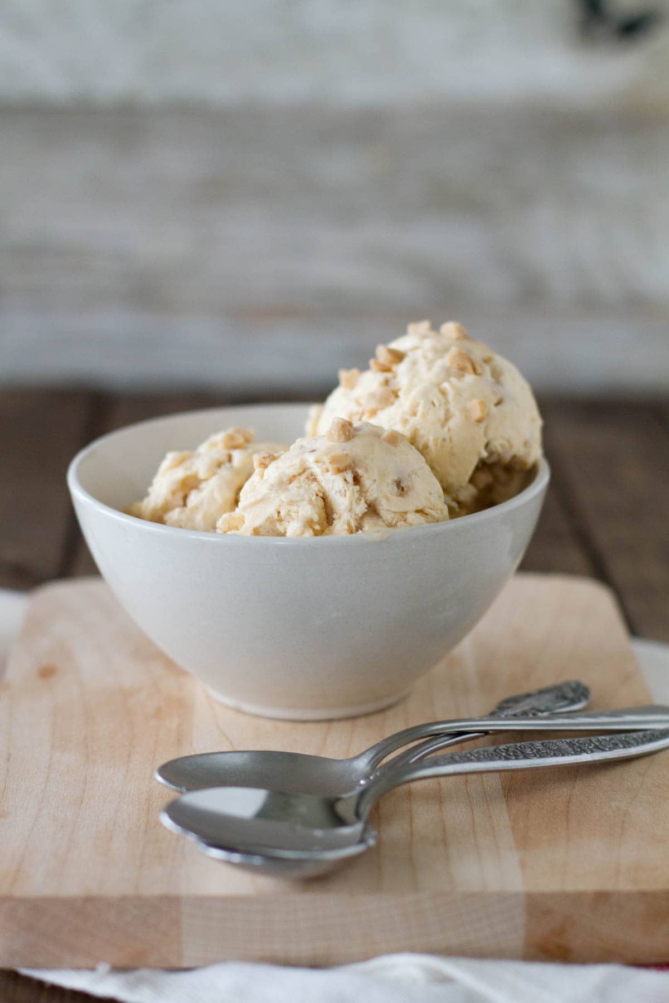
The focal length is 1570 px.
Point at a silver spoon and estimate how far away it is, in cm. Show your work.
Location: (359, 764)
Opposite edges: (166, 785), (588, 698)
Apparent size = √((588 - 166)² + (785 - 698)²) = 431 px
Actual size ≈ 10.8 cm
Distance from the camera = focal length · actual size / apparent size = 1570 · 10.8 / 431 = 39.3 cm
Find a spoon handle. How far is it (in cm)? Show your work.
Location: (503, 709)
Opposite edges: (356, 757), (588, 689)
Apparent size = √((588 - 356)² + (757 - 689)²) = 242 px
Actual size ≈ 6.8 cm
Distance from the camera = focal length · actual size / apparent size = 1570 · 6.8 / 242 = 44.1 cm
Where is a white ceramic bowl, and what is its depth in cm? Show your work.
Location: (292, 585)
Opposite edges: (83, 532), (473, 621)
Apparent size = √((473 - 83)² + (621 - 532)²) = 400 px
Actual size ≈ 10.5 cm
Distance from the camera = focal length · actual size / apparent size = 1570 · 10.5 / 400 = 41.2 cm
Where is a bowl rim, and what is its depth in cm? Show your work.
Location: (283, 541)
Opposite edges: (66, 477), (539, 493)
Apparent size = √((539 - 66)² + (493 - 477)²) = 473 px
Actual size ≈ 12.4 cm
Distance from the camera = focal length · actual size / apparent size = 1570 · 12.4 / 473 = 41.2 cm
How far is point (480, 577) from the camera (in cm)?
41.8
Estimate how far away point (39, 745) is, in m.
0.42
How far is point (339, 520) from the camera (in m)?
0.40
